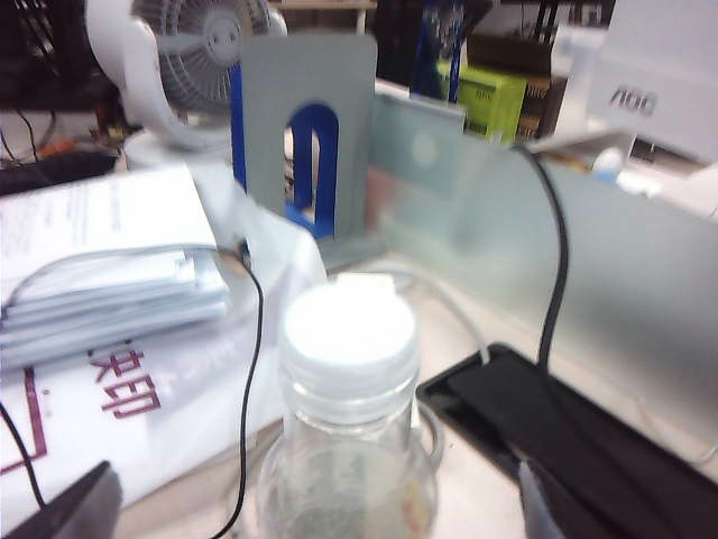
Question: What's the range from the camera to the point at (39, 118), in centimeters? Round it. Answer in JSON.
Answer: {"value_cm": 79}

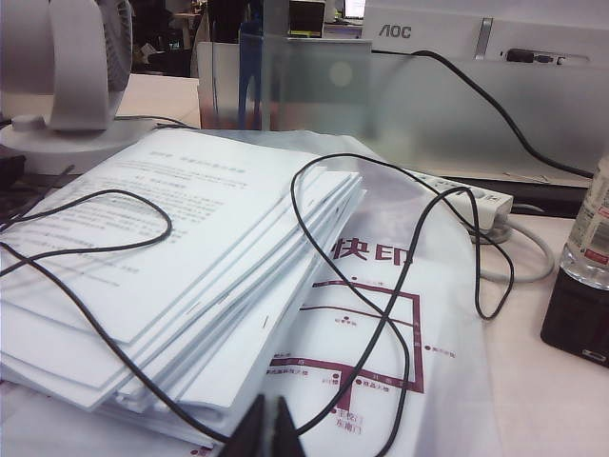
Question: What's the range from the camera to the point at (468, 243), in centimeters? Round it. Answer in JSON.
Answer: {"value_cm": 41}

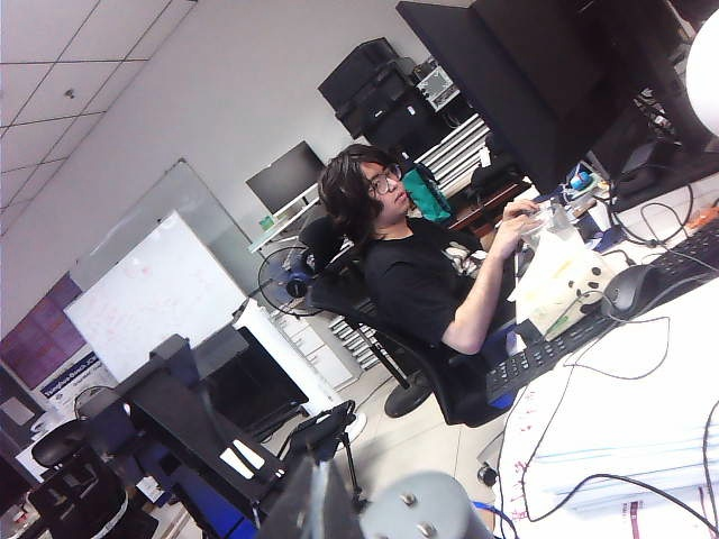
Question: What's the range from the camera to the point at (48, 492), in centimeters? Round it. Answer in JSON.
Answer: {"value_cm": 276}

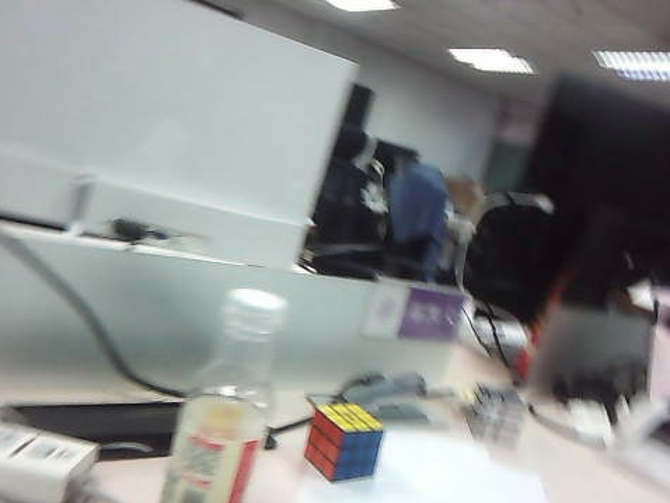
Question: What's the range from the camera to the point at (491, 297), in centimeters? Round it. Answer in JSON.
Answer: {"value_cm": 130}

